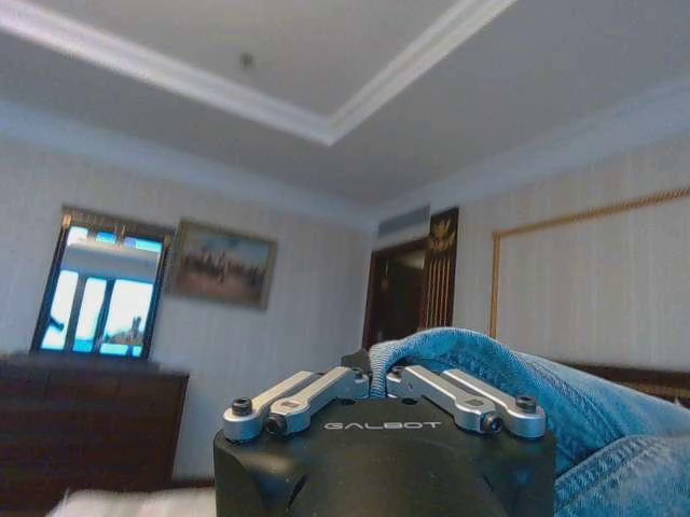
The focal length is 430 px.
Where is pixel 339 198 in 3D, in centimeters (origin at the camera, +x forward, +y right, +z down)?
(390.4, -7.2, -59.8)

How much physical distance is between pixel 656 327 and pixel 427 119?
1576mm

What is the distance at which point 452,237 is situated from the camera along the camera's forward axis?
121.99 inches

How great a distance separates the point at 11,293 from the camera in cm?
269.0

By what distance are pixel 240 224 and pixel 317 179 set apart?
0.737m

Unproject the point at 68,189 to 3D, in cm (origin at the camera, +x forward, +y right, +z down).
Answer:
(292.5, -193.2, -52.0)

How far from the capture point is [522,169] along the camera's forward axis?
2.677 metres

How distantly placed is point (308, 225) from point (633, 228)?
98.31 inches

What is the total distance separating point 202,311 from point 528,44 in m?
2.730

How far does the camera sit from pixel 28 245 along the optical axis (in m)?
2.769

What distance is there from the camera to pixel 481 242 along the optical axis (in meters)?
2.867

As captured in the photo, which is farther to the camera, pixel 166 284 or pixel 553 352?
pixel 166 284

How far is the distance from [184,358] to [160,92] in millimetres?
1851

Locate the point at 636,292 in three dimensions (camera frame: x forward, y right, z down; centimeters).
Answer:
(194.8, 133.9, 13.2)

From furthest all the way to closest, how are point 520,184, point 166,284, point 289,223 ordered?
point 289,223
point 166,284
point 520,184

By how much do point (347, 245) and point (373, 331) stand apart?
0.836 metres

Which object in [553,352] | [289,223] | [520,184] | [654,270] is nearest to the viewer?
[654,270]

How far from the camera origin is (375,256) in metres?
3.979

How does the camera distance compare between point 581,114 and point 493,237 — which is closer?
point 581,114

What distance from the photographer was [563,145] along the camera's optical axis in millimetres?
2449

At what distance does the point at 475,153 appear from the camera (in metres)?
2.840

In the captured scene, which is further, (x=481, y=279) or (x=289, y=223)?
(x=289, y=223)

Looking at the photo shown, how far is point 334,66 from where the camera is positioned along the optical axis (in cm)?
228.8
